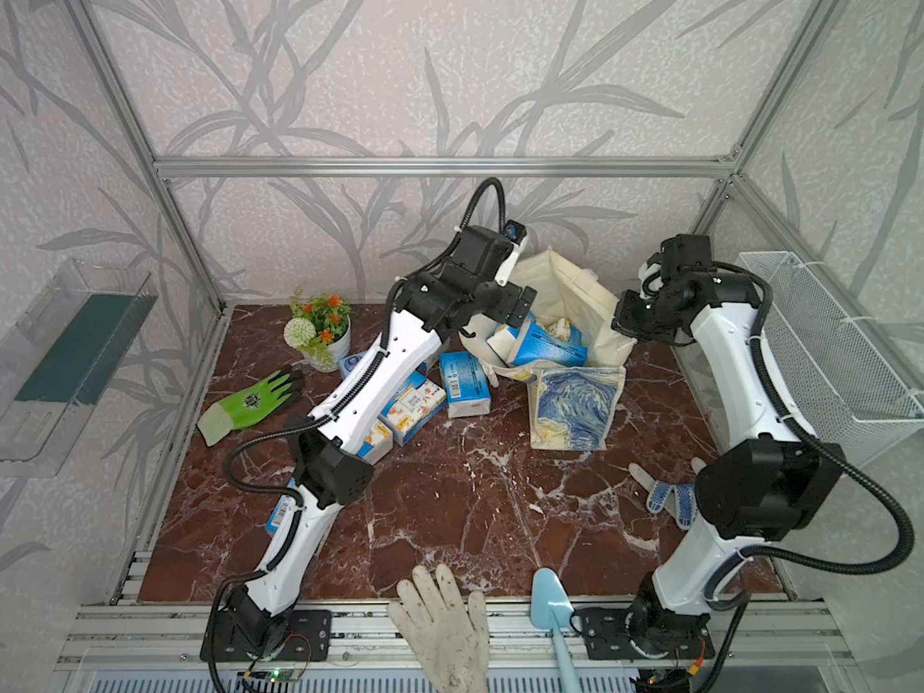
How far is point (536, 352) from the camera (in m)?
0.89
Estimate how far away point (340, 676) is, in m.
0.72
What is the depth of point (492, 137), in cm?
93.6
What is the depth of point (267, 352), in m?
1.13
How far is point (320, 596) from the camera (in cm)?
79.1
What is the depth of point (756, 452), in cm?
46.0
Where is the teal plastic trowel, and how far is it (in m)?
(551, 610), 0.774 m
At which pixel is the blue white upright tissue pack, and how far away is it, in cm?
(465, 382), 97.8 cm
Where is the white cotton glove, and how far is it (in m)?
(454, 648), 0.722 m
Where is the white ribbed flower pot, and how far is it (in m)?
(326, 359), 0.967 m
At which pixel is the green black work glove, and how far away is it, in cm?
(283, 392), 103.2 cm
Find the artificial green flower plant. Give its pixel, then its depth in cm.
(314, 324), 98.9 cm
